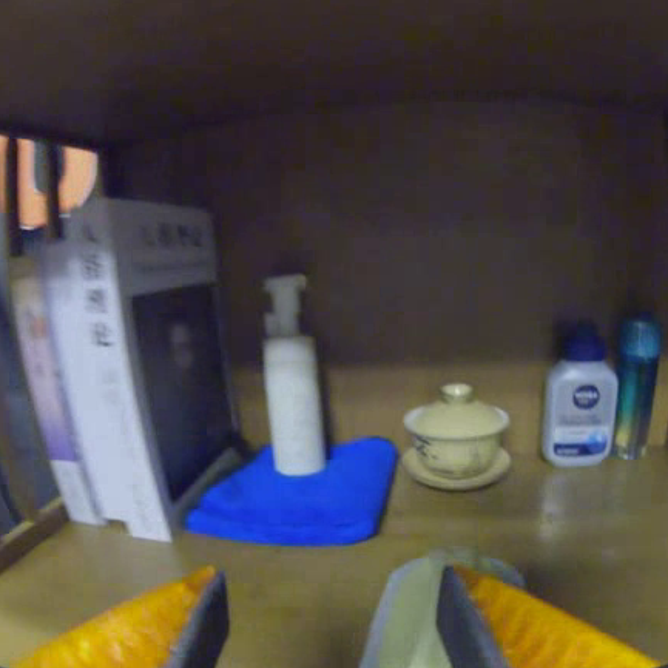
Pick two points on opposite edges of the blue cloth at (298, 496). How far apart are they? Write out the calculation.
Physical size ≈ 14.3 cm
Endpoints: (193, 508), (389, 487)
Apparent size = √((389 - 193)² + (508 - 487)²) = 197 px
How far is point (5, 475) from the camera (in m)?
0.294
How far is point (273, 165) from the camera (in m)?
0.392
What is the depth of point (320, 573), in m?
0.282
